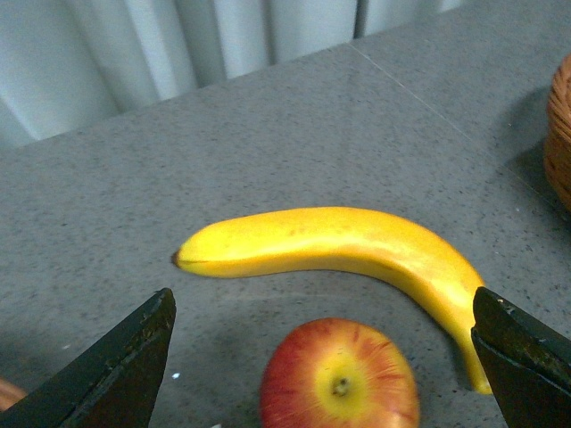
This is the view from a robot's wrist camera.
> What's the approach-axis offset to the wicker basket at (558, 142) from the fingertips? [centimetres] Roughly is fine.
Approximately 15 centimetres
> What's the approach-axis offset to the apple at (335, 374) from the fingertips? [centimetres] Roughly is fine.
Approximately 1 centimetre
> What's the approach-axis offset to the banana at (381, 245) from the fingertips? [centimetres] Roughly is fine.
Approximately 9 centimetres
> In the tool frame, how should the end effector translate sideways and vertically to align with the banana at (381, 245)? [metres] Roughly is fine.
Right: 0.05 metres, down: 0.04 metres
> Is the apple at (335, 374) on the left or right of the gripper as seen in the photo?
Right
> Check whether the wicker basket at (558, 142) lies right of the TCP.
Yes
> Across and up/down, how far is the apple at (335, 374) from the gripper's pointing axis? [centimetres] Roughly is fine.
Right: 1 centimetre, down: 5 centimetres
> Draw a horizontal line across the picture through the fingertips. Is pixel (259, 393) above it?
No
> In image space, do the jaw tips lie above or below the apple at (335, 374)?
Above
